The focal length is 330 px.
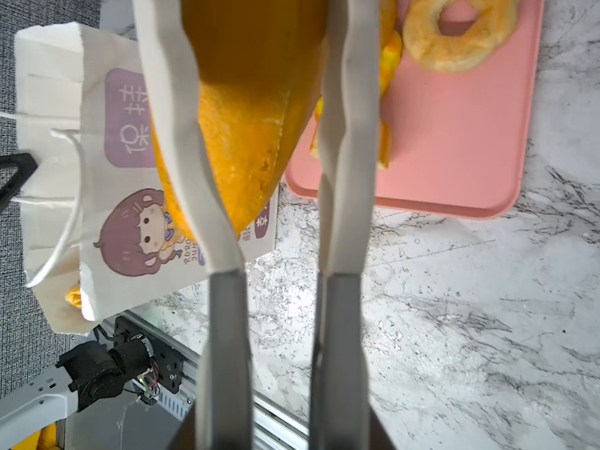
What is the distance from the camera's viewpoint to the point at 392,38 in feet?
1.139

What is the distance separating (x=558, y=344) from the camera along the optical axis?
337 millimetres

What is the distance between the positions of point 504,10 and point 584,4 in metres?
0.068

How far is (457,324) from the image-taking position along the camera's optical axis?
377mm

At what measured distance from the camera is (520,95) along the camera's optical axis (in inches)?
12.76

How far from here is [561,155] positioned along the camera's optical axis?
0.317 metres

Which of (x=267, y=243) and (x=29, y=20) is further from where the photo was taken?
(x=29, y=20)

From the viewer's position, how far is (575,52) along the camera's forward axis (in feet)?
0.997

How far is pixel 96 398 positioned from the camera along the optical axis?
21.07 inches

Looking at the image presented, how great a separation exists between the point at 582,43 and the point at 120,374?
2.435 ft

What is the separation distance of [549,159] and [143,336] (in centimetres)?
68.6

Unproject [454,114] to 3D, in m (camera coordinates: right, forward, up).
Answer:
(0.165, 0.353, 0.113)

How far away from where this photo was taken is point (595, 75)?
0.983 ft

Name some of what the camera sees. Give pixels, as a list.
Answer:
- loaf (249, 69)

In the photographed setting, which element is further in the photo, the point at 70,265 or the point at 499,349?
the point at 499,349

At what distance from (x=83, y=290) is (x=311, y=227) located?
27.7cm

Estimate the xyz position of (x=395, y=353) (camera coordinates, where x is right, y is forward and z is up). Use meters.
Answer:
(0.113, 0.413, -0.143)

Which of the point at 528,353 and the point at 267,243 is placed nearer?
the point at 528,353
